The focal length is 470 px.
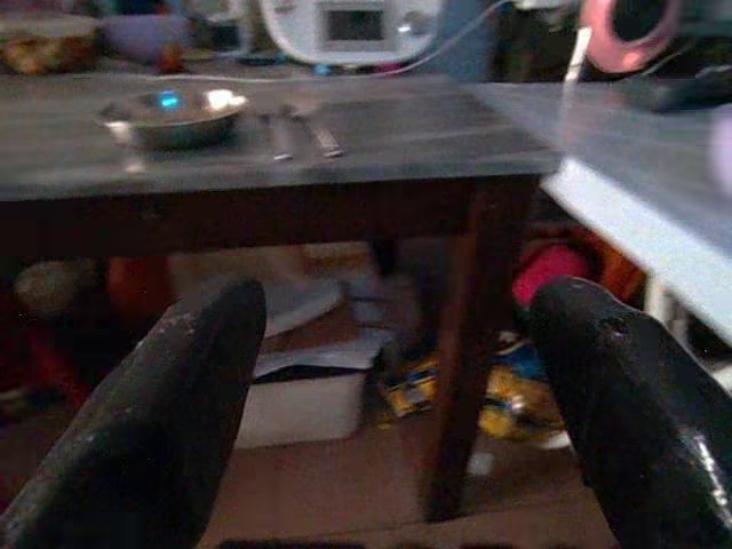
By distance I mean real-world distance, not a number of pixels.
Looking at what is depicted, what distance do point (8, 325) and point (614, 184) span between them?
1000 mm

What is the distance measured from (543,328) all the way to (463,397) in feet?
1.868

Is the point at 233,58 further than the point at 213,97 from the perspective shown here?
Yes

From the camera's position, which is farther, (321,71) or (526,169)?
(321,71)

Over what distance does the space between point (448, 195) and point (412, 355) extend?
0.634m

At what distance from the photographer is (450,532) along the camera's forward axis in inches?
33.02

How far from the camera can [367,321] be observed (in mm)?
935

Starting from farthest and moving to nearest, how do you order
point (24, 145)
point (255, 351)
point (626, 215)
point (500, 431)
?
point (500, 431) > point (24, 145) > point (626, 215) > point (255, 351)

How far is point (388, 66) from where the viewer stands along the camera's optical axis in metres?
0.749

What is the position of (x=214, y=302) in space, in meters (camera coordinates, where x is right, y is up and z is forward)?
(-0.026, -0.005, 0.079)

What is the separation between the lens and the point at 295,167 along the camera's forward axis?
415 mm

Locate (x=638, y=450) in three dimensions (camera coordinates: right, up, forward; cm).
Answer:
(3.7, -2.5, 6.4)

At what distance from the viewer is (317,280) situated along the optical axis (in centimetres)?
94.4

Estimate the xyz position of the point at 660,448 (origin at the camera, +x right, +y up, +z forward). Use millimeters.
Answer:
(38, -23, 61)

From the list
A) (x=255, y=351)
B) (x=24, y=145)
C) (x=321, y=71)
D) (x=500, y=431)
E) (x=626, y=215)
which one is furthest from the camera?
(x=500, y=431)

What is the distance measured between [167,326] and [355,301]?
2.924 feet

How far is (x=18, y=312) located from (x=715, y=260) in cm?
105.4

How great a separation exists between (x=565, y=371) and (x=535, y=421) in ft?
3.173

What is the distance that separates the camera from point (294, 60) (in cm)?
77.4

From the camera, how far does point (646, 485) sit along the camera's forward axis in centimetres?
6.2

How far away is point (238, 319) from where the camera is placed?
0.270 feet

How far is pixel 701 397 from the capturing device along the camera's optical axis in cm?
6.1
